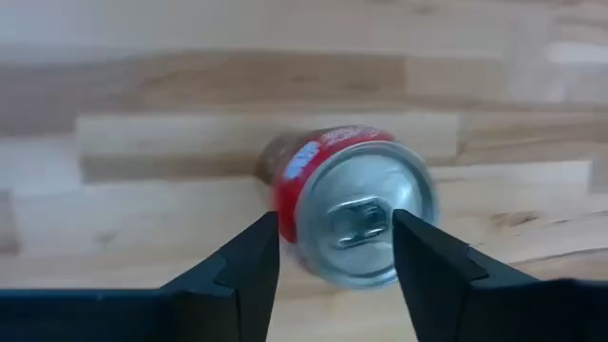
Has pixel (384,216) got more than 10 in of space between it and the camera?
No.
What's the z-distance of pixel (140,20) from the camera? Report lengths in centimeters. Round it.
19 cm.
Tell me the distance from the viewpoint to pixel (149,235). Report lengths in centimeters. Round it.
21 cm.
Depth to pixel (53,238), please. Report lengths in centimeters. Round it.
20 cm.
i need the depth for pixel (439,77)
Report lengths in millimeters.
243 mm.
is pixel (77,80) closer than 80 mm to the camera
No.
